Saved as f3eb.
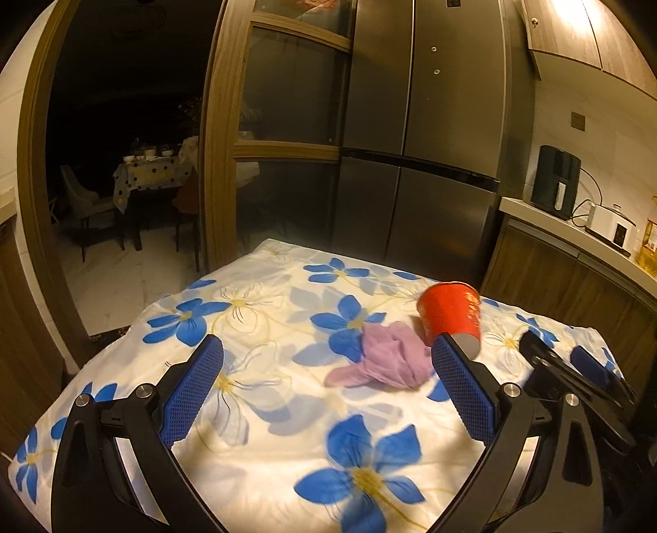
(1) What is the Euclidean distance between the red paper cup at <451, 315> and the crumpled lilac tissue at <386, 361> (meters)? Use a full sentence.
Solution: The Euclidean distance from the red paper cup at <451, 315> to the crumpled lilac tissue at <386, 361> measures 0.085 m.
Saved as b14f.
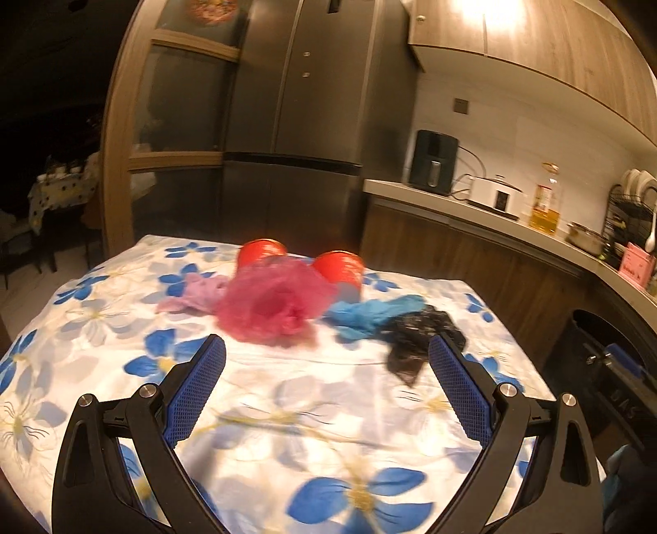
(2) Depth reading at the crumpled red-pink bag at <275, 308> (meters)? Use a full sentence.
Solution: The depth of the crumpled red-pink bag at <275, 308> is 0.246 m.
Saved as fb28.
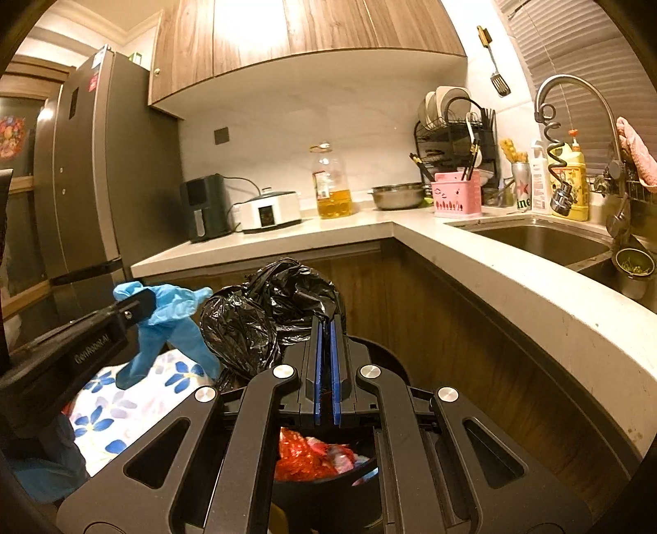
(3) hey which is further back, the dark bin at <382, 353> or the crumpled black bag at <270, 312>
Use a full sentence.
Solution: Depth comparison of the dark bin at <382, 353> and the crumpled black bag at <270, 312>: the farther is the dark bin.
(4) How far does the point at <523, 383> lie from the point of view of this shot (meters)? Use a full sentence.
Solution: Seen from the camera, the point at <523, 383> lies at a depth of 0.203 m.
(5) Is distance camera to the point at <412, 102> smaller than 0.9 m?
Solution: no
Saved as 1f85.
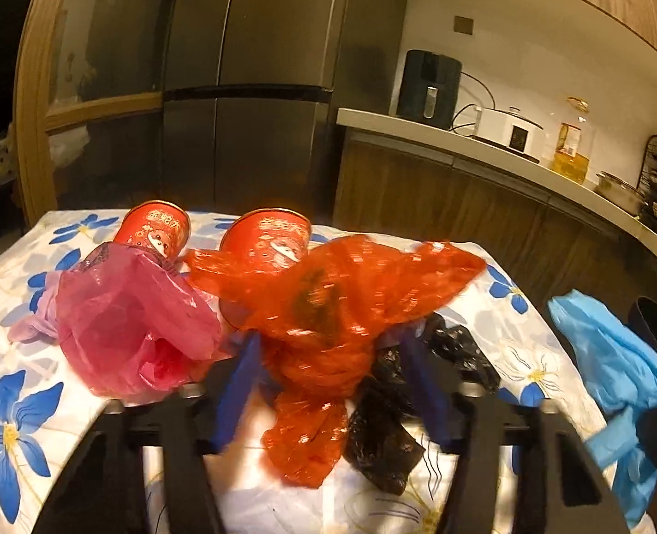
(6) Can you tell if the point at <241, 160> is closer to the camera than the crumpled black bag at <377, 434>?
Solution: no
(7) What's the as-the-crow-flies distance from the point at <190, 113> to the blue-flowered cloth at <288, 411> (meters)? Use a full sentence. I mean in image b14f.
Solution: The real-world distance between the point at <190, 113> and the blue-flowered cloth at <288, 411> is approximately 1.298 m.
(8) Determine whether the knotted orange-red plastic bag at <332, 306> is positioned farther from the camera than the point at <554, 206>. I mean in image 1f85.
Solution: no
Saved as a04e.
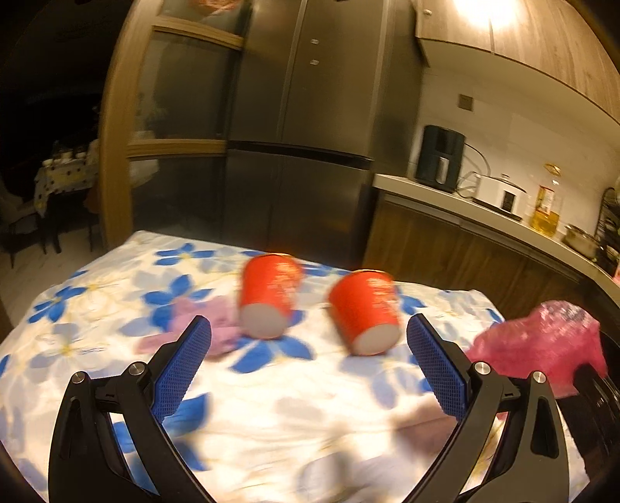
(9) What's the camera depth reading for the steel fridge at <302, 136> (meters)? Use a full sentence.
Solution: The range from the camera to the steel fridge at <302, 136> is 0.781 m.
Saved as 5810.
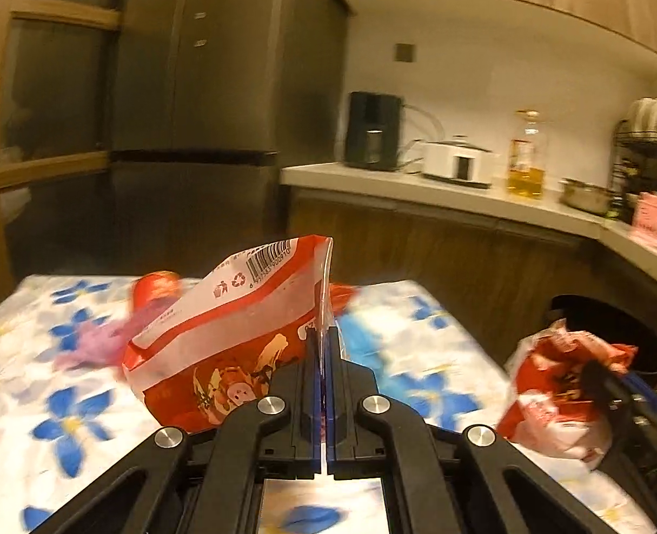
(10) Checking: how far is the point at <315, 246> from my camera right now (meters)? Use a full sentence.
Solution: The distance between the lens and the point at <315, 246> is 0.137 m.
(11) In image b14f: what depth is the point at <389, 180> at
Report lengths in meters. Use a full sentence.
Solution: The estimated depth of the point at <389, 180> from the camera is 1.137 m.
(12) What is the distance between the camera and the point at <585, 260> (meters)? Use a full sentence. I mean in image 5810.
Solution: Along the camera's viewing axis, the point at <585, 260> is 0.782 m out.
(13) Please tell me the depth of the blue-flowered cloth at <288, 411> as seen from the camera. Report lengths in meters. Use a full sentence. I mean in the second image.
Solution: The camera is separated from the blue-flowered cloth at <288, 411> by 0.181 m.
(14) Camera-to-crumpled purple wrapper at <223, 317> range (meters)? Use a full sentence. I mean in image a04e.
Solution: The estimated depth of the crumpled purple wrapper at <223, 317> from the camera is 0.206 m.
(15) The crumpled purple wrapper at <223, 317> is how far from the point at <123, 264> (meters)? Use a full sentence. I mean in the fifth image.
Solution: The point at <123, 264> and the crumpled purple wrapper at <223, 317> are 0.225 m apart.
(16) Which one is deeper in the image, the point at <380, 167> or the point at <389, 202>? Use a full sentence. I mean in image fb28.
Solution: Of the two, the point at <389, 202> and the point at <380, 167>, the farther is the point at <380, 167>.
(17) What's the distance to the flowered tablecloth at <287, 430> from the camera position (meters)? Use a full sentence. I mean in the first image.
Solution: Along the camera's viewing axis, the flowered tablecloth at <287, 430> is 0.152 m out.
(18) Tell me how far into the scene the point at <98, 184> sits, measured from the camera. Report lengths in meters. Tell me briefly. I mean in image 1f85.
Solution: The point at <98, 184> sits 0.807 m from the camera.
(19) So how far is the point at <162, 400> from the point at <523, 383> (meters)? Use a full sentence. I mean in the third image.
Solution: As the crow flies, the point at <162, 400> to the point at <523, 383> is 0.533 m.
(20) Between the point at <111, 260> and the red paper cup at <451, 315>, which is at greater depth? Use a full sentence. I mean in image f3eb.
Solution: Between the point at <111, 260> and the red paper cup at <451, 315>, the object deeper in the scene is the point at <111, 260>.
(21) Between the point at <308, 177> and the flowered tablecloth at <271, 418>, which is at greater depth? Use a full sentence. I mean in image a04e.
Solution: Of the point at <308, 177> and the flowered tablecloth at <271, 418>, the more remote from the camera is the point at <308, 177>.
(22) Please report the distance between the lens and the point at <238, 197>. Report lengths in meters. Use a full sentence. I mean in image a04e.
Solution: The camera is separated from the point at <238, 197> by 1.050 m.
